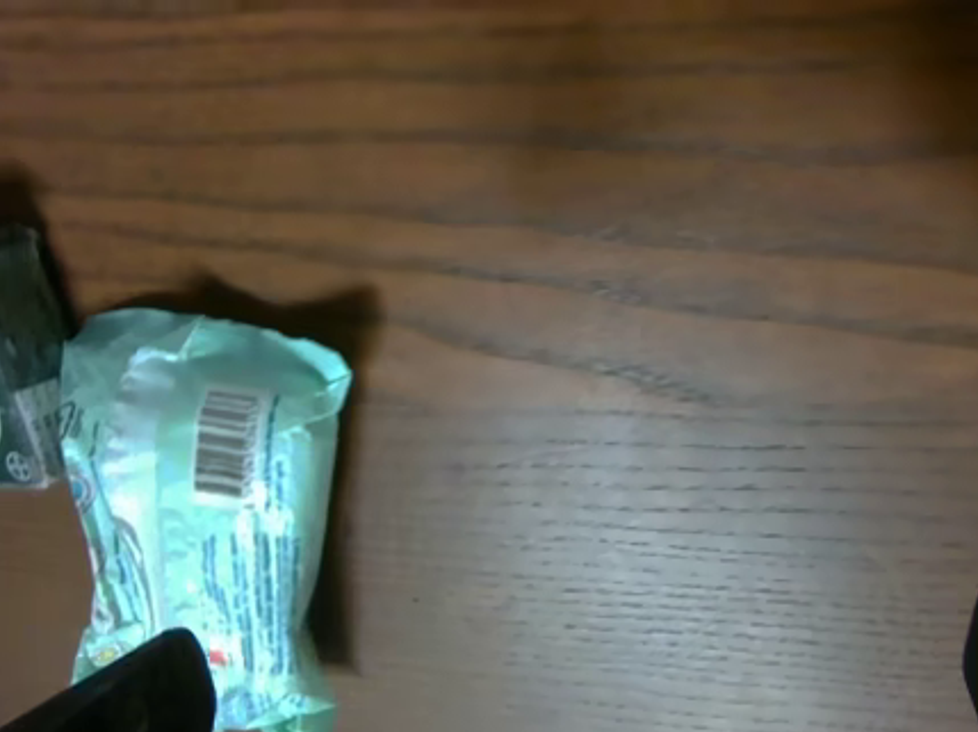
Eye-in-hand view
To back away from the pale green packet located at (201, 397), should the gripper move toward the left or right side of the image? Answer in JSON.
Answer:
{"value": "right"}
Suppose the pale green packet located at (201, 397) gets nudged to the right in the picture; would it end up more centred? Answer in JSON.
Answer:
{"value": "yes"}
